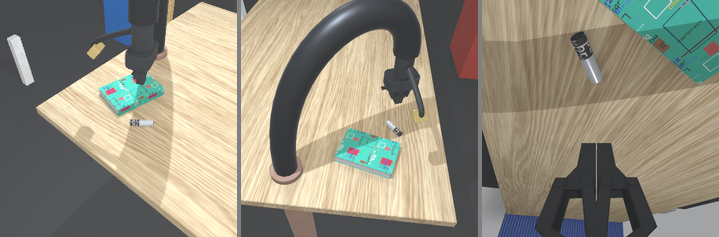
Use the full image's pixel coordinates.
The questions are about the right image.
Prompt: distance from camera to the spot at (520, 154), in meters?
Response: 0.450 m

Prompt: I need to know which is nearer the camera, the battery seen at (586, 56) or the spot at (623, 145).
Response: the battery seen at (586, 56)

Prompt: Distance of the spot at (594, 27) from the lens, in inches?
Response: 7.6 in

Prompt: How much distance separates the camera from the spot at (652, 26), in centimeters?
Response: 16.6 cm

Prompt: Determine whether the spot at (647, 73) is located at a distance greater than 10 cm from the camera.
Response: yes

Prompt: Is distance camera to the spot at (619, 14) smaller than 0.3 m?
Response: yes

